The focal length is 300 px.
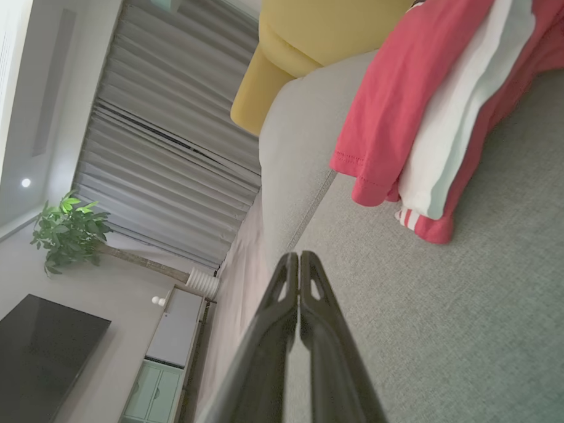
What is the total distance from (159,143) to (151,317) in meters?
1.993

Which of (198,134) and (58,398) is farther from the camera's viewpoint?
(198,134)

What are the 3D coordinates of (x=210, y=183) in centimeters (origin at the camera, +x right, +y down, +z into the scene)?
(-90.3, -34.5, 391.9)

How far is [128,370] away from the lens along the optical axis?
2483 millimetres

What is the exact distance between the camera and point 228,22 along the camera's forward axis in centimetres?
333.0

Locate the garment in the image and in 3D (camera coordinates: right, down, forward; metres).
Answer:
[431, 109], at (0.087, -0.060, 0.177)

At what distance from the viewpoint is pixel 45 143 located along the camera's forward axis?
3526 millimetres

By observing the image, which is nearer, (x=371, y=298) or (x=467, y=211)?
(x=467, y=211)

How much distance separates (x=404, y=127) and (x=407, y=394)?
156 mm

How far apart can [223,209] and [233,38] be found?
194.9cm

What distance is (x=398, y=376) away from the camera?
0.168 meters

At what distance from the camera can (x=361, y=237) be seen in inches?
10.52

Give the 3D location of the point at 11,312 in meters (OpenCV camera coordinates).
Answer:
(-2.164, 0.804, 2.382)

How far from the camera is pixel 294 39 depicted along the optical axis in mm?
1288

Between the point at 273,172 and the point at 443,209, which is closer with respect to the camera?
the point at 443,209

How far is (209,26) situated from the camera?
3.332 metres

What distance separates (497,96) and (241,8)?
11.899ft

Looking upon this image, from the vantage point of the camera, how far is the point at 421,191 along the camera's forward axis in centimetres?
17.6
